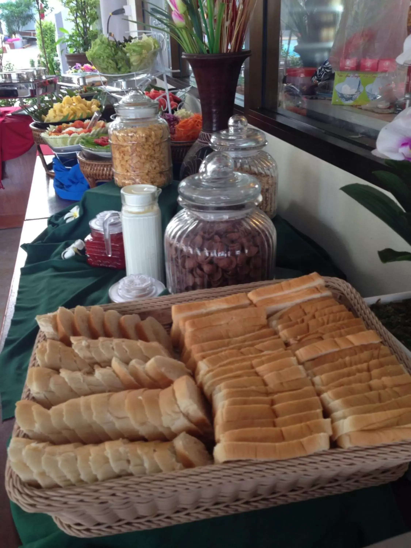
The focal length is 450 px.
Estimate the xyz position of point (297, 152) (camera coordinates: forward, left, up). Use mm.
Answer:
(1188, -243, 320)

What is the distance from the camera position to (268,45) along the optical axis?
4.42 ft

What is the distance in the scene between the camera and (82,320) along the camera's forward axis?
619 millimetres

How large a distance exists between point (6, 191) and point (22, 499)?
331 centimetres

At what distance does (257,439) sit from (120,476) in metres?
0.13

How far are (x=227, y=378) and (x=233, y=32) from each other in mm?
844

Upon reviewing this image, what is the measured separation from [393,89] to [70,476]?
106 cm

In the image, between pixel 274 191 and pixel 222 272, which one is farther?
pixel 274 191

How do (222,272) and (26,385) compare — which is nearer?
(26,385)

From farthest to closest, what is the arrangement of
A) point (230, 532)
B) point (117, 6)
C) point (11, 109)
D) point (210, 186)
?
point (117, 6) → point (11, 109) → point (210, 186) → point (230, 532)

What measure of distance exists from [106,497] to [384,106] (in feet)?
3.37

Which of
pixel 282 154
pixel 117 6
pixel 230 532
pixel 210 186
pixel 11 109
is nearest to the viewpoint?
pixel 230 532

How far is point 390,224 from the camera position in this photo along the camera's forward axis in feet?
1.90

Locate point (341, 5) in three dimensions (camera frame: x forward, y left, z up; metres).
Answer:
(1.29, -0.39, 0.77)

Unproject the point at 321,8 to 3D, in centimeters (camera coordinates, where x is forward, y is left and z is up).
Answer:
(136, -35, 80)

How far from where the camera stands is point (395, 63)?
42.2 inches

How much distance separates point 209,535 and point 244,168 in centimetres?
73

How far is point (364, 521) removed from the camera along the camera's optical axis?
0.51 metres

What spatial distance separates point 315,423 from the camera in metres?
0.44

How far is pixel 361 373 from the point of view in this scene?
1.66ft

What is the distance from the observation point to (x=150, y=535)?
489mm

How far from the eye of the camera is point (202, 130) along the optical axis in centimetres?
117

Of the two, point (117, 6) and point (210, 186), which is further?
point (117, 6)
